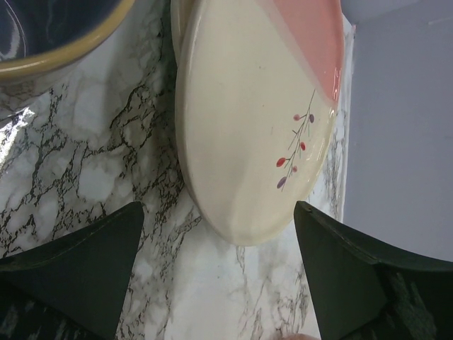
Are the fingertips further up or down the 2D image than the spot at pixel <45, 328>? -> up
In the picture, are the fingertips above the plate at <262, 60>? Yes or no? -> no
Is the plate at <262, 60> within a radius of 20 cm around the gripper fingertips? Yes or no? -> yes
